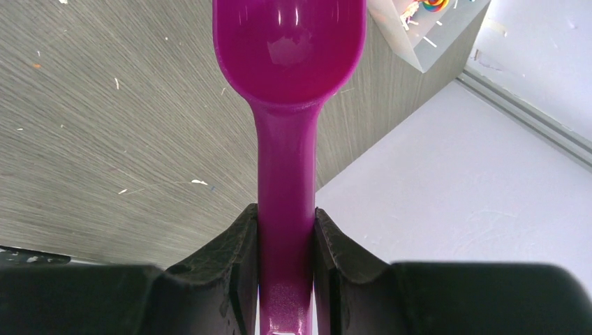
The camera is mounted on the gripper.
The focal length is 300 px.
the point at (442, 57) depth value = 22 inches
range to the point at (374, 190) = 25 inches
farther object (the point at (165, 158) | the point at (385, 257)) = the point at (385, 257)
